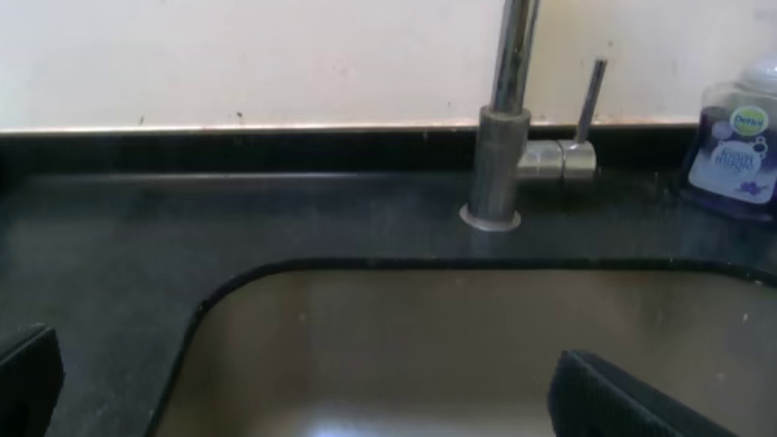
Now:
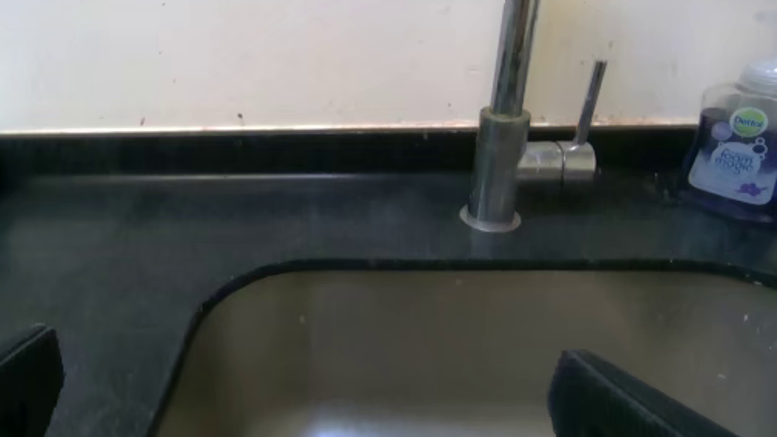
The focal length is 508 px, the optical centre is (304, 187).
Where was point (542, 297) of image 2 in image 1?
[543, 296]
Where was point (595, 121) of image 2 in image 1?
[595, 120]
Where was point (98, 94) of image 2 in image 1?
[97, 93]
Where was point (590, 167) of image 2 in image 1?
[591, 166]
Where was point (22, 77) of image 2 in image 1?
[21, 76]
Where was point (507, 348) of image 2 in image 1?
[507, 347]
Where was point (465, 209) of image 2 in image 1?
[465, 208]
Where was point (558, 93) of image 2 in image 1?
[558, 92]
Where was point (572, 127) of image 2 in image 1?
[572, 126]
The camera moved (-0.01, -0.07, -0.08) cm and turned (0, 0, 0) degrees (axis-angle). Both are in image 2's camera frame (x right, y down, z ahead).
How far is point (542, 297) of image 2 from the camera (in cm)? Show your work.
In image 1: (543, 296)
Lens distortion: small
Corrected for the turn = (543, 296) rotated by (0, 0, 0) degrees = (543, 296)
Parallax in x = 543 - 542 = 1 px, too small to triangulate
Depth by eye ≈ 36.1 cm
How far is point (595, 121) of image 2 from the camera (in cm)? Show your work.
In image 1: (595, 120)
Lens distortion: small
Corrected for the turn = (595, 120) rotated by (0, 0, 0) degrees = (595, 120)
Parallax in y = 120 - 121 = -1 px, too small to triangulate
Depth by eye ≈ 48.0 cm
